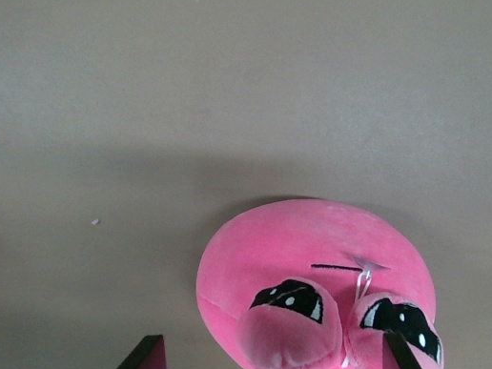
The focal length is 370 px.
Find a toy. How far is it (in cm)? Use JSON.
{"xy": [306, 278], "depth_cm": 21.8}
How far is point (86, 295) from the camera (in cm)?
37.1
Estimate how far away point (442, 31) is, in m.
0.323
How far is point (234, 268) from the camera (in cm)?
25.0
